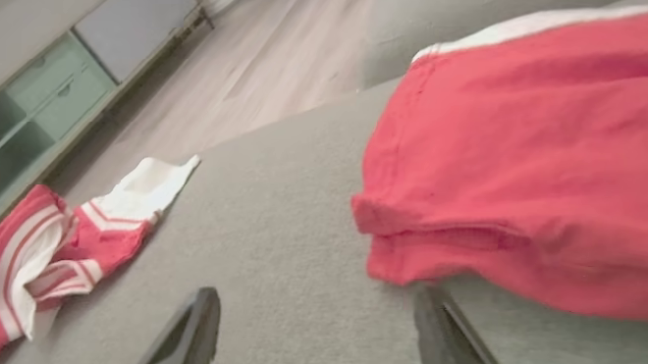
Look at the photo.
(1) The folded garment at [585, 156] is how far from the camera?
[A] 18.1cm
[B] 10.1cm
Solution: A
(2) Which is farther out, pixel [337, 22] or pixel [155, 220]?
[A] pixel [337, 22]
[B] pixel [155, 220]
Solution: A
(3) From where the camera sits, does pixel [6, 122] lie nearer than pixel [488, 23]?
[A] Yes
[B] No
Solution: B
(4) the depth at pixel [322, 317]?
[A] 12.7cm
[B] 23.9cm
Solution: B
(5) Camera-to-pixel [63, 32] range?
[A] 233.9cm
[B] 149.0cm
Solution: A
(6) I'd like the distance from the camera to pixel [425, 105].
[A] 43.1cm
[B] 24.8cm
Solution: B
